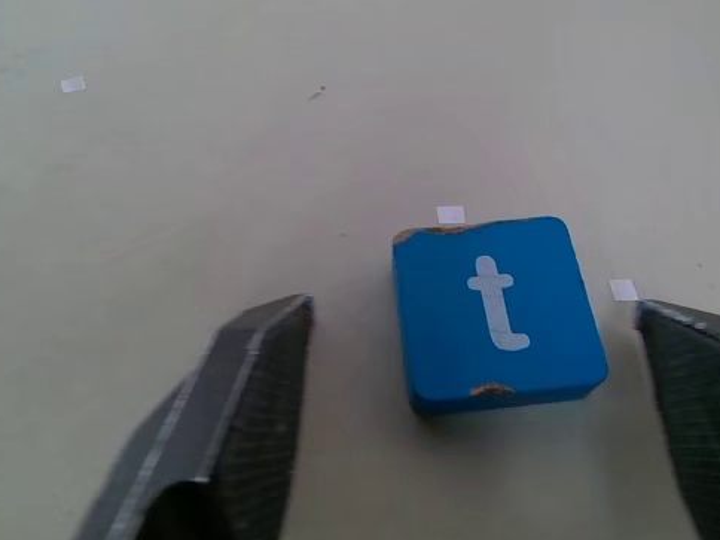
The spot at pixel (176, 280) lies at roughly 10.5 centimetres from the camera.
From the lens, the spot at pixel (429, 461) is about 8.8 centimetres away.
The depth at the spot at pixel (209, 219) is 11.2 centimetres.
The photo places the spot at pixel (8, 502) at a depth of 8.5 centimetres.
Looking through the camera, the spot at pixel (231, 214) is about 11.2 centimetres away.
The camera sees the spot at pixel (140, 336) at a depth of 9.9 centimetres.
